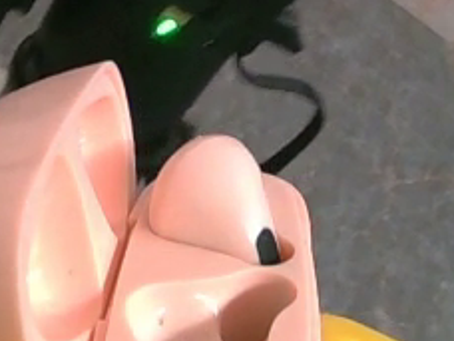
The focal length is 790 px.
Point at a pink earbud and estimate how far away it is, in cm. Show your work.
Location: (208, 204)
Edge pixels: (157, 177), (266, 207)
Span in pixels = sqrt((266 - 157)^2 + (207 - 177)^2) = 113 px
Actual span: about 1.2 cm
Distance from the camera = focal length * actual span / span in pixels = 790 * 1.2 / 113 = 8.4 cm
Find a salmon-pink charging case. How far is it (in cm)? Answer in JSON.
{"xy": [48, 280], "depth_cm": 6.9}
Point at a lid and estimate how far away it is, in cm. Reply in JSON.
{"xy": [16, 214], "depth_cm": 6.1}
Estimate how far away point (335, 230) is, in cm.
47.5
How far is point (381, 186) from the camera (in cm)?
52.0
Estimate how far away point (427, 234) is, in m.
0.51
